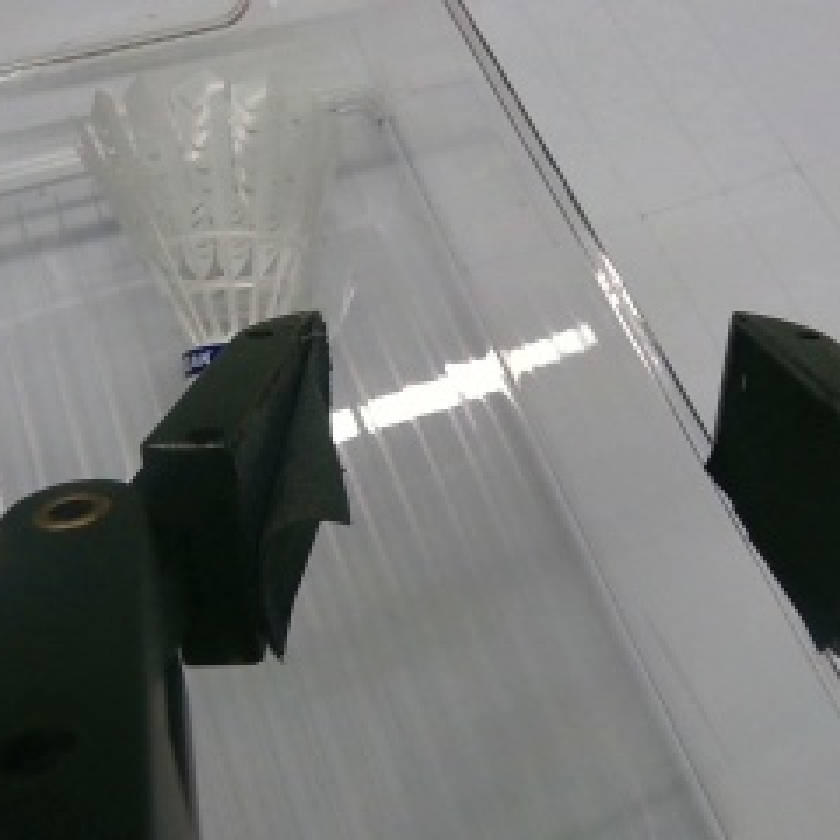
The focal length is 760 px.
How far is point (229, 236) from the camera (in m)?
0.17
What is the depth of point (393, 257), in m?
0.23
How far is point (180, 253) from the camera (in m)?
0.17
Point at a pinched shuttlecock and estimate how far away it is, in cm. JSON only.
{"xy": [211, 148], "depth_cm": 17.0}
